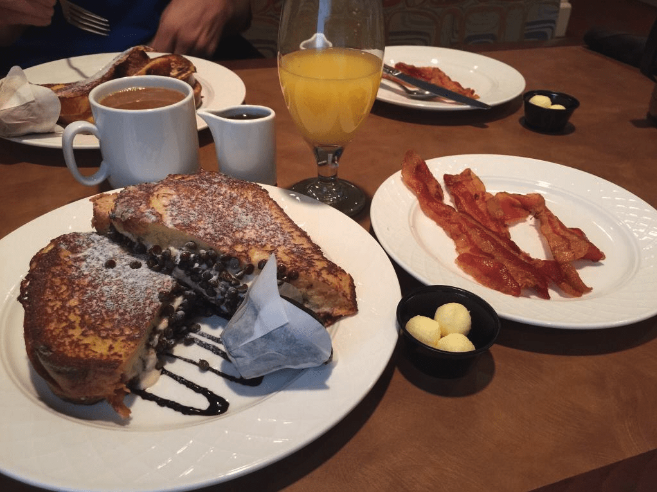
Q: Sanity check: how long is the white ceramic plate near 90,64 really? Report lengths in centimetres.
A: 24.2 cm.
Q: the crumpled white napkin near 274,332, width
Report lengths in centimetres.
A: 5.3 cm.
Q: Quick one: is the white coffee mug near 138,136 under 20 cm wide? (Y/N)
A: Y.
